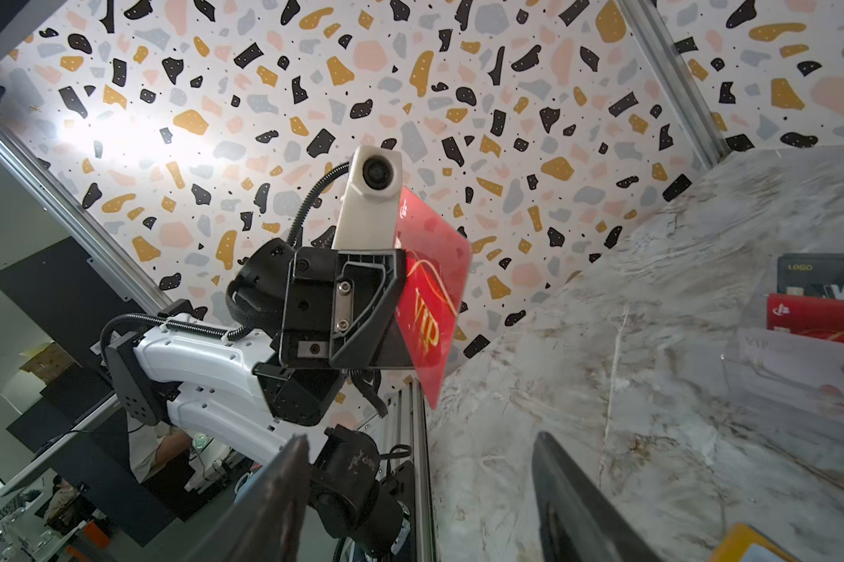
> what's the side-to-side gap from the fingers to the red credit card at pixel column 833, row 325
(Unit: m)
Maybe 0.315 m right.
> How much approach distance remains between the fingertips and the red credit card at pixel column 833, row 325? (Unit: m)
About 0.147 m along the axis.
